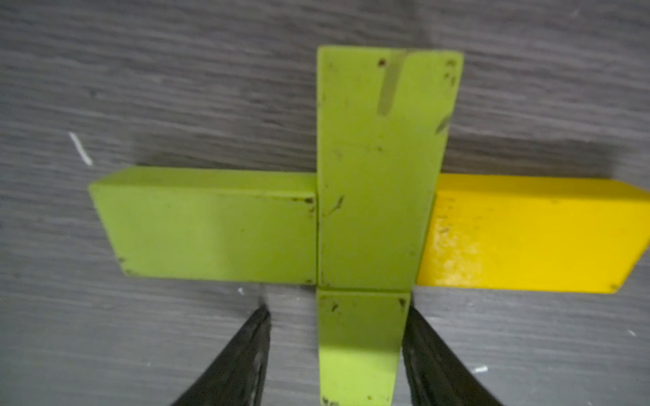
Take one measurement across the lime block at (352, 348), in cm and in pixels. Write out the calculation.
Physical size ≈ 2.8 cm
Edge pixels: (319, 347), (400, 350)
Size in the image = √((400 − 319)² + (350 − 347)²) = 81 px
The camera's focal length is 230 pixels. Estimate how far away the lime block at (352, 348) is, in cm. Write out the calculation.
Depth = focal length × physical size / size in the image = 230 × 2.8 / 81 = 8.0 cm
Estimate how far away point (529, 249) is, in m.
0.061
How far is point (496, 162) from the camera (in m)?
0.068
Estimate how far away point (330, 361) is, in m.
0.081
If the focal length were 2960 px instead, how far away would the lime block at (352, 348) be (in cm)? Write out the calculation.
Depth = focal length × physical size / size in the image = 2960 × 2.8 / 81 = 102.3 cm
